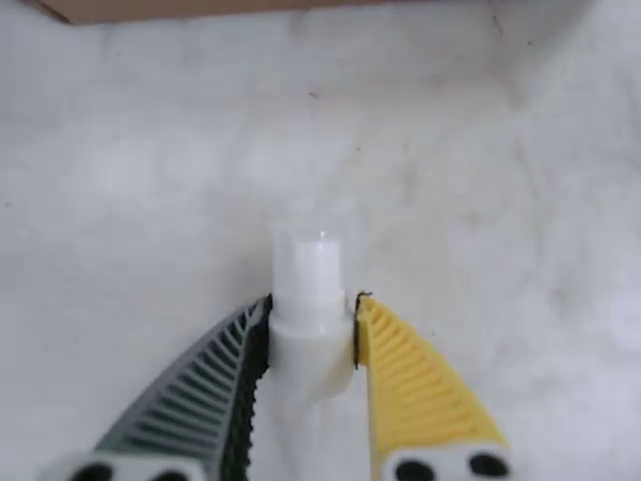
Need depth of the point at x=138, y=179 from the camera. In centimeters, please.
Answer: 16.9 centimeters
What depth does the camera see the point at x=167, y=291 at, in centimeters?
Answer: 16.8 centimeters
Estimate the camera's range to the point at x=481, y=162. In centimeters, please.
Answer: 17.0 centimeters
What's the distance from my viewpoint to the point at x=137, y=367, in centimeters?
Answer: 16.8 centimeters
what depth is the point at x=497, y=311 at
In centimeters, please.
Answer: 17.4 centimeters
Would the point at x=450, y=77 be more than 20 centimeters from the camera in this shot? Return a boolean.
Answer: False
